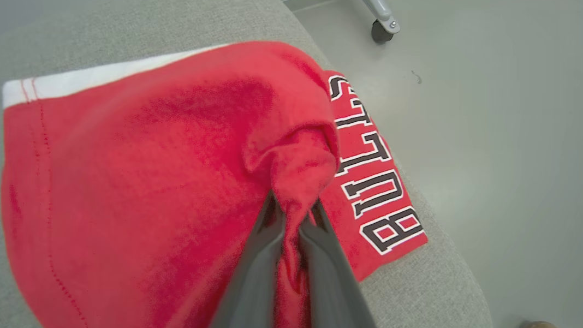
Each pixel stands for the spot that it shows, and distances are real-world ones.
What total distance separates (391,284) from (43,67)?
33.0cm

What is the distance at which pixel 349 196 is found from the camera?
21.7 centimetres

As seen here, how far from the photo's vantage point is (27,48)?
21.2 cm

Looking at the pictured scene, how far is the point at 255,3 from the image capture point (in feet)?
0.94

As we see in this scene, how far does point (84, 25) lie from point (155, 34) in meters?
0.06

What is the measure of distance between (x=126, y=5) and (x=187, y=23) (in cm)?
6.1

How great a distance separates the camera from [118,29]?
236mm

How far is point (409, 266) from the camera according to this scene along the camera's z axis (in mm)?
220

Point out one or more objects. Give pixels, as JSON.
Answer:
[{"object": "garment", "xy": [138, 154]}]

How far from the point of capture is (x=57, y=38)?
22.1 cm

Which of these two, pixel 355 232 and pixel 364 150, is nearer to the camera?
pixel 355 232

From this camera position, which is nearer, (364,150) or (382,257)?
(382,257)

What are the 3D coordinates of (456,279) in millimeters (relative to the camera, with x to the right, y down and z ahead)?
(142, 100, 233)

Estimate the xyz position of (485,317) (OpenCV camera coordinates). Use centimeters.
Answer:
(16.2, 12.8, 22.3)

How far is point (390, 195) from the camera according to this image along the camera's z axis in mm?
233

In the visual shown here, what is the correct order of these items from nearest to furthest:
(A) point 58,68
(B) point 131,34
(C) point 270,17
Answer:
1. (A) point 58,68
2. (B) point 131,34
3. (C) point 270,17

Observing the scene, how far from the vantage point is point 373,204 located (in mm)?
224

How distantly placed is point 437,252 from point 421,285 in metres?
0.03
